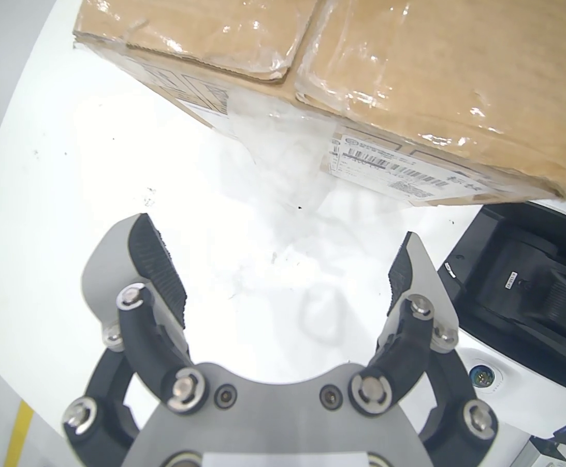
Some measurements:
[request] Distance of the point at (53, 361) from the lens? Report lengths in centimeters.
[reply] Around 33.6 centimeters
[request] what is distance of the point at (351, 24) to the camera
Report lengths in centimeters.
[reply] Around 8.4 centimeters
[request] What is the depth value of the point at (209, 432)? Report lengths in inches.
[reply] Around 2.2 inches
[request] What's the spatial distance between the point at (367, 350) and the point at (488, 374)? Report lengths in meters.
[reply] Around 0.401 meters
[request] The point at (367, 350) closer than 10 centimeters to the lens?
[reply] No
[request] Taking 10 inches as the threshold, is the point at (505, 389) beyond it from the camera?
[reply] Yes
